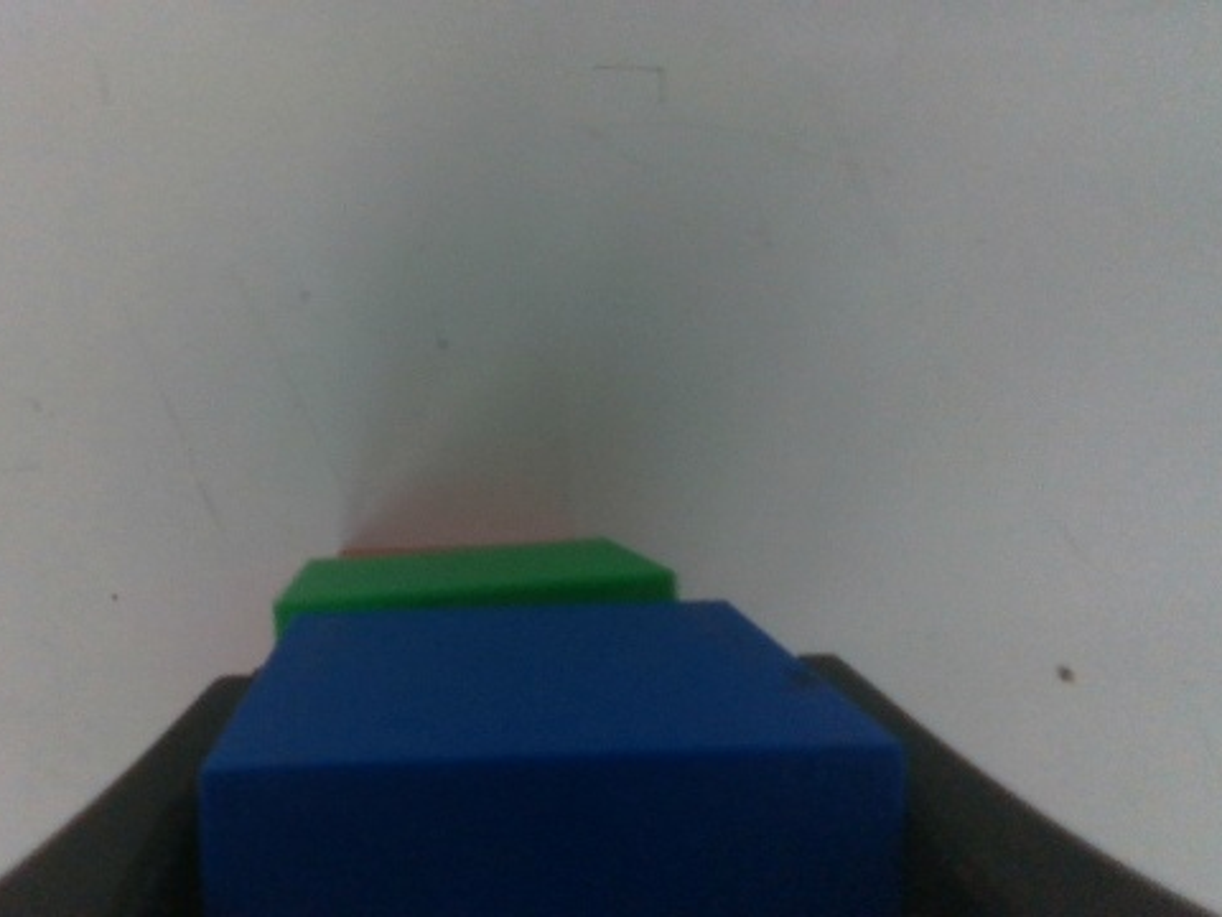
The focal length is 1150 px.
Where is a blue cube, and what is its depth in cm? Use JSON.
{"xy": [546, 762], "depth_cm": 10.3}
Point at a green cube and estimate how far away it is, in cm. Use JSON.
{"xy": [474, 584], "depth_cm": 21.5}
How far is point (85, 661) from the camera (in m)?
0.237
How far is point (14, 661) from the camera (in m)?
0.236
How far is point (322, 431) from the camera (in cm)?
23.9
